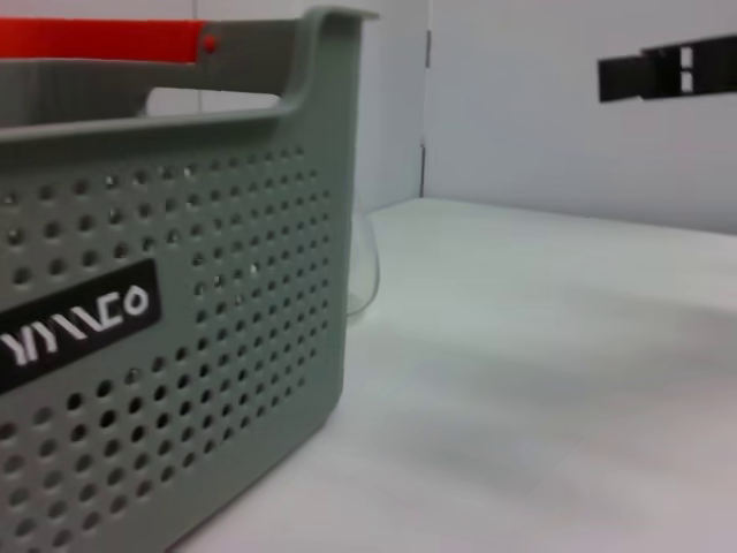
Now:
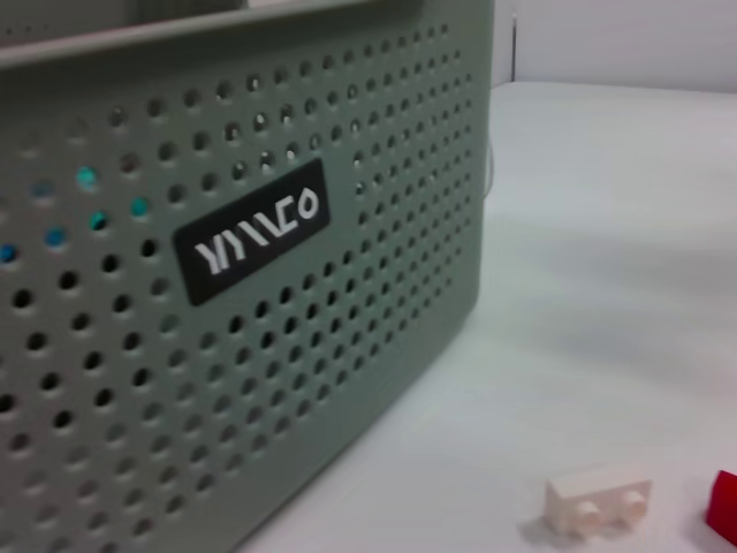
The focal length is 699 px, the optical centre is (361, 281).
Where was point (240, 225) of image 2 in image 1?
[53, 317]
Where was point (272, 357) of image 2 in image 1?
[83, 450]
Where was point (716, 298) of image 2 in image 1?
[562, 413]
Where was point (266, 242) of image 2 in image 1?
[84, 336]
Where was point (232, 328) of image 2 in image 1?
[36, 420]
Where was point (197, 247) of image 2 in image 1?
[2, 337]
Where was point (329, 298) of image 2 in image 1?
[157, 393]
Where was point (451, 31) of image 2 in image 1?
[307, 153]
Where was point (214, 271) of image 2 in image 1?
[20, 361]
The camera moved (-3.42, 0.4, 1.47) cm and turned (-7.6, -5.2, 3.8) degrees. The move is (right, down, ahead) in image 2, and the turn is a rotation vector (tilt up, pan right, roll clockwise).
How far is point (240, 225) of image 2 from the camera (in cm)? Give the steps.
Match in image 1: (53, 317)
Lens distortion: small
Without the rotation = (53, 317) rotated by (7.6, 5.2, -3.8) degrees = (126, 242)
Shift in x = 126 - 240 = -114 px
Pixels from centre = 126 - 361 = -235 px
Depth = (focal length * move right - pixels from centre * move ahead) / shift = (699 * (-3.42) - (-235) * 1.47) / (-114) = (-2390.58 - (-345.45)) / (-114) = -2045.13 / (-114) = 17.9 cm
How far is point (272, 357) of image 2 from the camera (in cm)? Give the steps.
Match in image 1: (83, 450)
Lens distortion: small
Without the rotation = (83, 450) rotated by (7.6, 5.2, -3.8) degrees = (168, 366)
Shift in x = 168 - 272 = -104 px
Pixels from centre = 168 - 361 = -193 px
Depth = (focal length * move right - pixels from centre * move ahead) / shift = (699 * (-3.42) - (-193) * 1.47) / (-104) = (-2390.58 - (-283.71)) / (-104) = -2106.87 / (-104) = 20.3 cm
